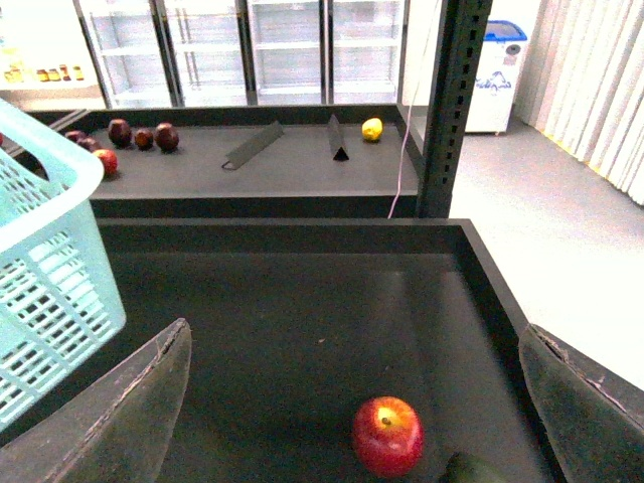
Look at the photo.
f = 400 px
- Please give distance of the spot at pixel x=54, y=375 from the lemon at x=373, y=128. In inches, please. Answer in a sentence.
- The direct distance between the spot at pixel x=54, y=375 and the lemon at x=373, y=128 works out to 46.8 inches.
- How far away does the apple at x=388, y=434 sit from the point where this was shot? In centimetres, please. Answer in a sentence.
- Looking through the camera, the apple at x=388, y=434 is about 43.8 centimetres away.
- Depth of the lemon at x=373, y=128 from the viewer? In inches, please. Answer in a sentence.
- From the lens, the lemon at x=373, y=128 is about 52.7 inches away.
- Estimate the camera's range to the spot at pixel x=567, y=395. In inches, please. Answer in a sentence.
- The spot at pixel x=567, y=395 is at a depth of 3.2 inches.
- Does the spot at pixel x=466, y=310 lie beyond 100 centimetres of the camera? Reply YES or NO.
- NO
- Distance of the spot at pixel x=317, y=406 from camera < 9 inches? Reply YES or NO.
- NO
